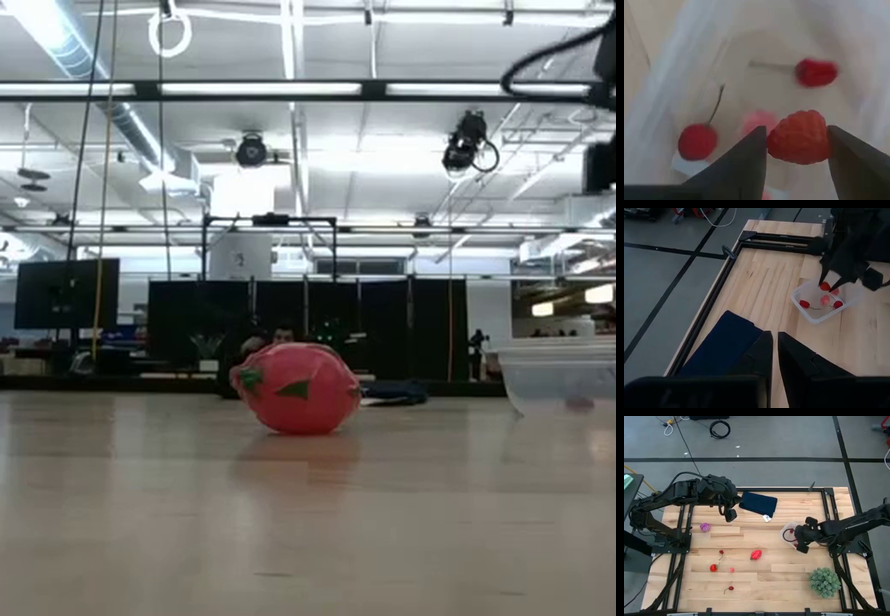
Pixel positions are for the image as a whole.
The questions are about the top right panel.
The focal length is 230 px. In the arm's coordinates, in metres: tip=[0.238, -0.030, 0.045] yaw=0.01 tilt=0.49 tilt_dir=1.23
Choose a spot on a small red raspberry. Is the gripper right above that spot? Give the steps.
Small red raspberry: at (798, 136)
Where the gripper would land: (799, 133)
Offset right in the image ≈ -0.005 m
Offset up in the image ≈ -0.001 m
Image right, in the arm's axes = (cos(yaw), sin(yaw)) = (cos(0.01), sin(0.01)) = (1.000, 0.010)
Image up, in the arm's axes = (-sin(yaw), cos(yaw)) = (-0.010, 1.000)
Move = offset right * image right + offset up * image up = -0.005 * (1.000, 0.010) + (-0.001) * (-0.010, 1.000) = (-0.005, -0.001) m
New position = tip + move = (0.238, -0.030) + (-0.005, -0.001) = (0.233, -0.031) m
Distance to move = sqrt((-0.005)^2 + (-0.001)^2) = 0.005 m
Lined up (within 0.02 m)? 0.005 < 0.02, so yes
